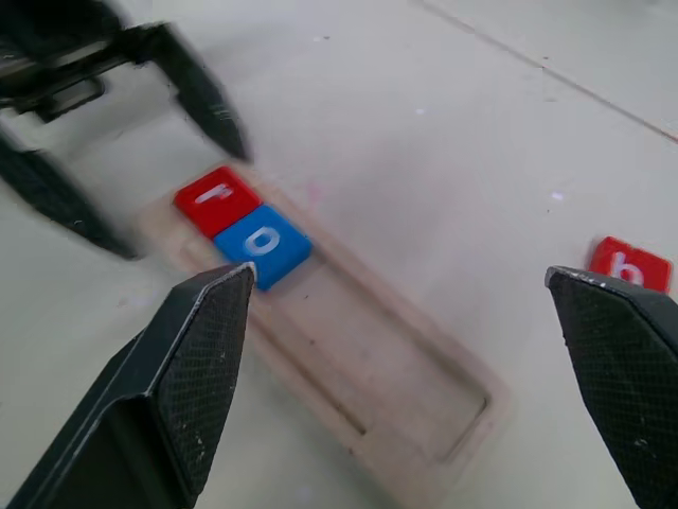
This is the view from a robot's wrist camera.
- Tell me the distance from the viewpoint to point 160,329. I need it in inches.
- Approx. 2.6 inches.
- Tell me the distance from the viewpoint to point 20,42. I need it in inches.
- Approx. 5.6 inches.
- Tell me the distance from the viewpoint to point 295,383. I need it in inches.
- Approx. 5.8 inches.
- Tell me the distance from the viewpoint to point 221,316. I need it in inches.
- Approx. 3.2 inches.
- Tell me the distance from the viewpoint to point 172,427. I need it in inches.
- Approx. 2.4 inches.
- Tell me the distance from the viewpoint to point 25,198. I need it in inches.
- Approx. 5.8 inches.
